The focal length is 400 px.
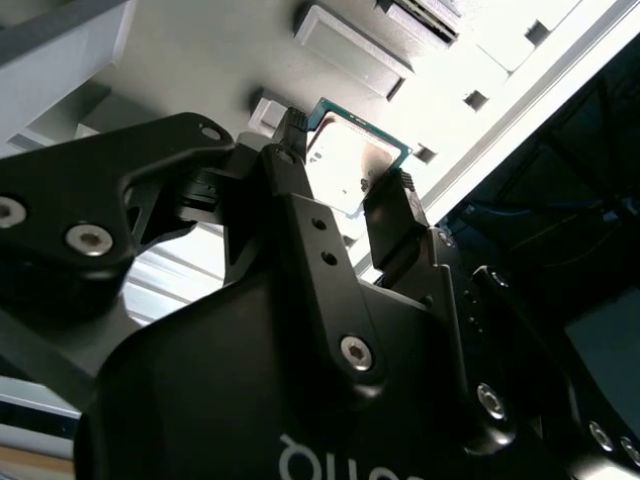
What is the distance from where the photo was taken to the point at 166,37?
186mm

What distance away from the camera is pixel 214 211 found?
0.365ft

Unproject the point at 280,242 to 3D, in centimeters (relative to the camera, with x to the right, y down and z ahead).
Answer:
(-0.9, 0.0, 8.9)

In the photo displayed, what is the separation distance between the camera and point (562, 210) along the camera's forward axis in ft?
4.205

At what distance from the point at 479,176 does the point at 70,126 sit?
23.7cm

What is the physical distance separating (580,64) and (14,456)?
3.640ft

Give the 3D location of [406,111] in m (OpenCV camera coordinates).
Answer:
(0.047, -0.069, 0.216)

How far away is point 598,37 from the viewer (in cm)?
19.6

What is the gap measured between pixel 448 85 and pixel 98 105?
17.6 centimetres

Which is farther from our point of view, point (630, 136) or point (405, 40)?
point (630, 136)

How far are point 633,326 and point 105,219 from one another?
1276 millimetres

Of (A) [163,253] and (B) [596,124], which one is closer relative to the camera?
(A) [163,253]

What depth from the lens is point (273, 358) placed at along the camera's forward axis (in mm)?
68

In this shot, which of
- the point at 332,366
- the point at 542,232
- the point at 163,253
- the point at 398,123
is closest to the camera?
the point at 332,366

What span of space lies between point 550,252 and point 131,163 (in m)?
1.580

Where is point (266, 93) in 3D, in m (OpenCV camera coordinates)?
(-0.027, -0.073, 0.199)

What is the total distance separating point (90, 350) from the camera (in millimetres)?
63

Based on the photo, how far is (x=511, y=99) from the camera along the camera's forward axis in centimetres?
21.7

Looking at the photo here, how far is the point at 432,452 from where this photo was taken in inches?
2.68

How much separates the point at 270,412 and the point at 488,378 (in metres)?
0.046

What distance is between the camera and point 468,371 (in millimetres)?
78

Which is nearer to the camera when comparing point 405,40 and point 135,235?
point 135,235

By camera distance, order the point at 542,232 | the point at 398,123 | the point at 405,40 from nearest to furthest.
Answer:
the point at 405,40, the point at 398,123, the point at 542,232
